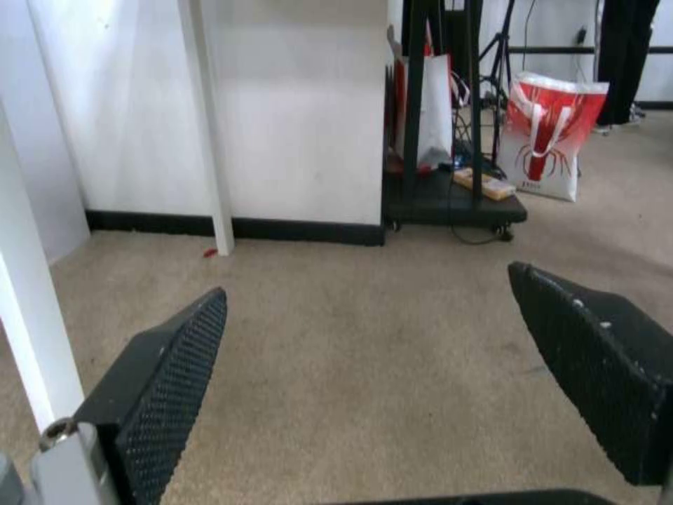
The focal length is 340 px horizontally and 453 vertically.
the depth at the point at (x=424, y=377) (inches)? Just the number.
24.3
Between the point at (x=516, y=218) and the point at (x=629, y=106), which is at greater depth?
point at (x=629, y=106)
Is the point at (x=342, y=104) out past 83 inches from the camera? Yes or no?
No.
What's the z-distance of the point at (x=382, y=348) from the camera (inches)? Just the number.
26.6
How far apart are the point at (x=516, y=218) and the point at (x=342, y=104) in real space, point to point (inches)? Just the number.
21.4
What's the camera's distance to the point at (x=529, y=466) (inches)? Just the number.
19.1
